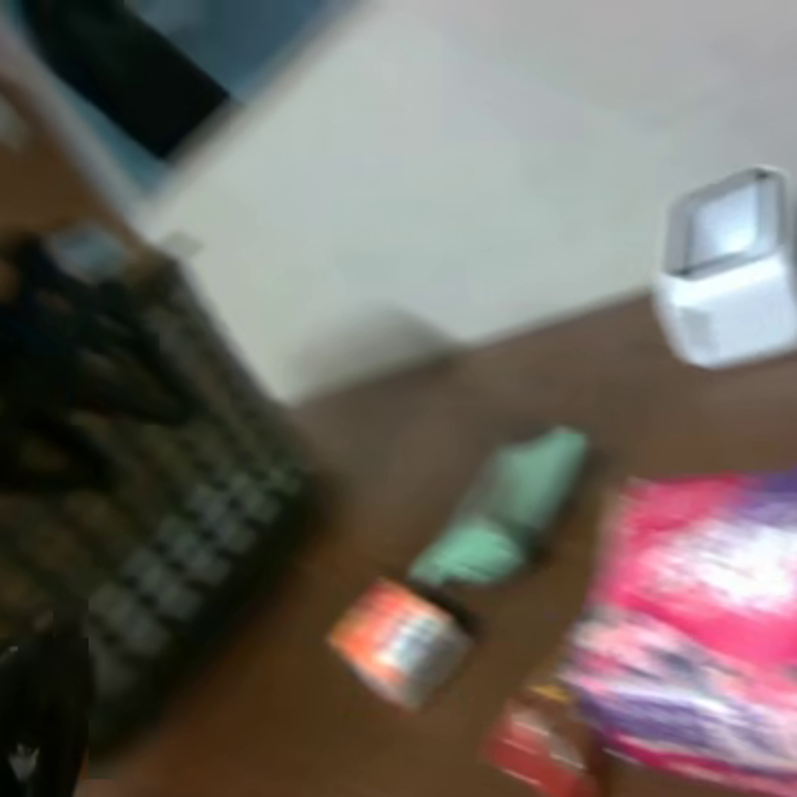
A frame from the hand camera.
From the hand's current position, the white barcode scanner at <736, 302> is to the right.
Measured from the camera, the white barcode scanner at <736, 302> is 459 mm away.
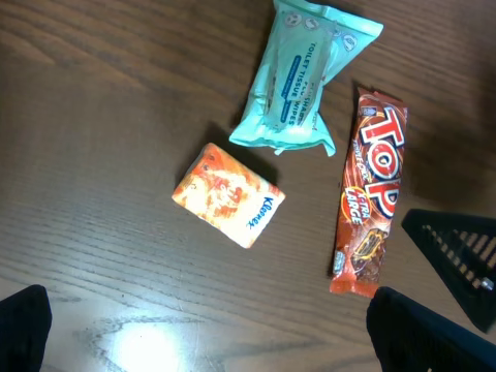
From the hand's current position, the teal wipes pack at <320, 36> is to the right.
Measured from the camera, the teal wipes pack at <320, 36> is 243 mm away.
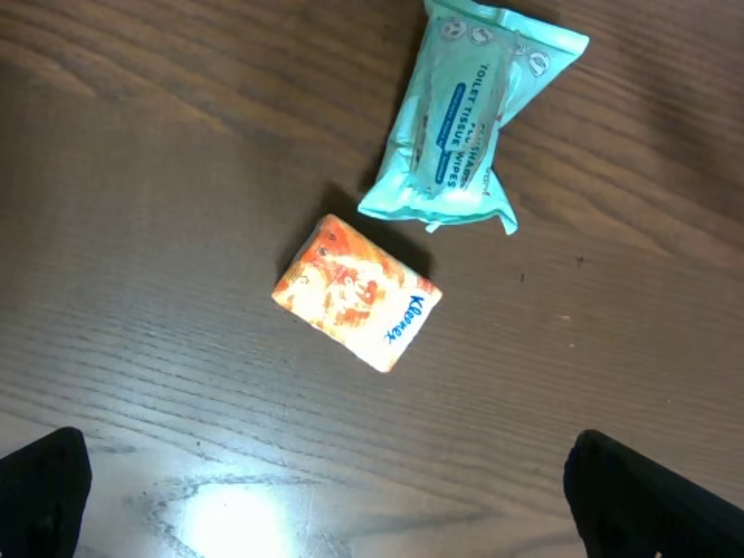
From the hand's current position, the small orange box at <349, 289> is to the right.
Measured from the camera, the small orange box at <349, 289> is 256 mm away.
